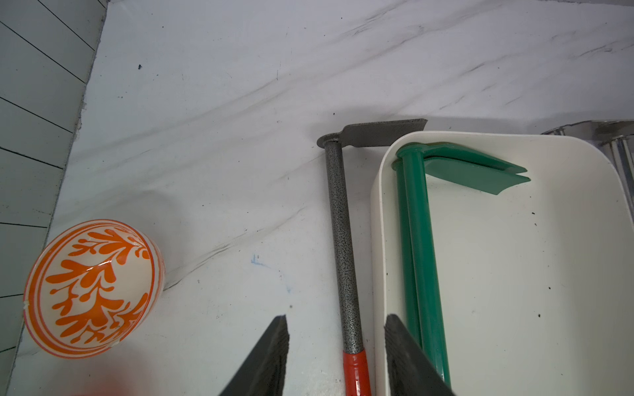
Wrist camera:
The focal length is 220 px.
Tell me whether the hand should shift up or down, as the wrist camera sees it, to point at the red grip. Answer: I'd say down.
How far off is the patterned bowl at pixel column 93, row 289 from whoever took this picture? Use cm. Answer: Roughly 23.4 cm.
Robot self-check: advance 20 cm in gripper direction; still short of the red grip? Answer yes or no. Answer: no
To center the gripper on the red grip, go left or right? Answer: Right, no doubt.
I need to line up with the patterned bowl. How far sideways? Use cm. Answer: Something like 24.4 cm left.
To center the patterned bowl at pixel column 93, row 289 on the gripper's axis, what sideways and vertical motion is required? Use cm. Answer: It's 24.4 cm left and 9.7 cm down in the gripper's frame.
